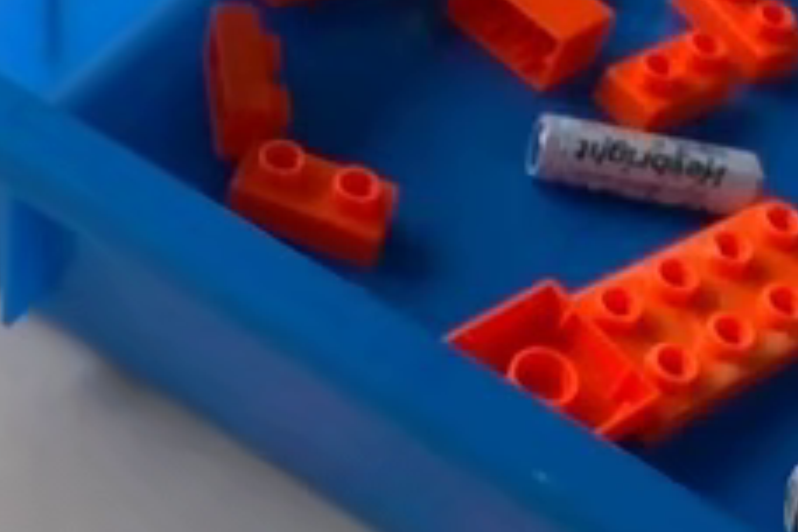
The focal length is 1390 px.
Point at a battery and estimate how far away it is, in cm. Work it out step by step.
Location: (596, 155)
Edge pixels: (534, 144), (761, 188)
Apparent span = sqrt((761 - 534)^2 + (188 - 144)^2) = 231 px
Physical span: about 4.4 cm
Distance = focal length * physical span / apparent span = 1390 * 4.4 / 231 = 26.5 cm
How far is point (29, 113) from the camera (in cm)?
18.5
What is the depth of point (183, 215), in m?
0.179
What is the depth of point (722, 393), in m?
0.235
